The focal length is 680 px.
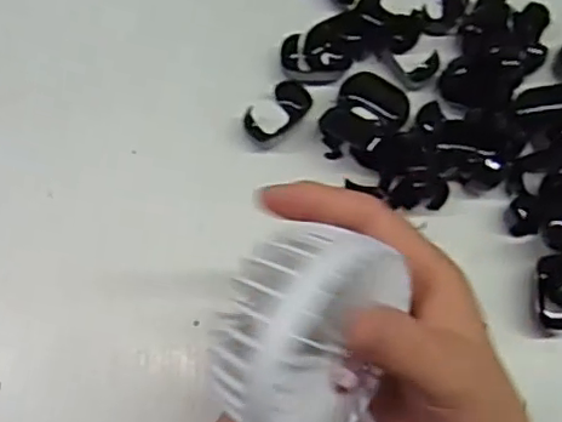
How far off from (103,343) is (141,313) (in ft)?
0.091

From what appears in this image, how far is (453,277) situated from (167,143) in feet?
0.661

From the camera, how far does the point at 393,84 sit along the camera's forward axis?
0.429m

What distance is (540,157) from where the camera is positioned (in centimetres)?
43.0

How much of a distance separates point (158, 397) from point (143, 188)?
12.5 centimetres

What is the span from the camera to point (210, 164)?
0.413 m

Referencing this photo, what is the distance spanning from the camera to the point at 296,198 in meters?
0.287

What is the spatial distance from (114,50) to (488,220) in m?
0.255

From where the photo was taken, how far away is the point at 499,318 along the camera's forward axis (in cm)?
41.1

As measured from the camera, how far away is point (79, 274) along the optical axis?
38.8 cm

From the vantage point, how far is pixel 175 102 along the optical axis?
0.429m

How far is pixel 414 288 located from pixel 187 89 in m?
0.218

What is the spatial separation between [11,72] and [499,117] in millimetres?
300

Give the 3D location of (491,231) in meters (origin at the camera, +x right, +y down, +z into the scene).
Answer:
(0.121, 0.013, 0.415)

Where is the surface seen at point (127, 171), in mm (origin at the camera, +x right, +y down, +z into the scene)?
(-93, -23, 409)

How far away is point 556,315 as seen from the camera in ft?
1.319

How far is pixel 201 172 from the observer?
411 millimetres

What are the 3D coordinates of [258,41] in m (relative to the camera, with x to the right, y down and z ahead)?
(-0.016, -0.105, 0.449)
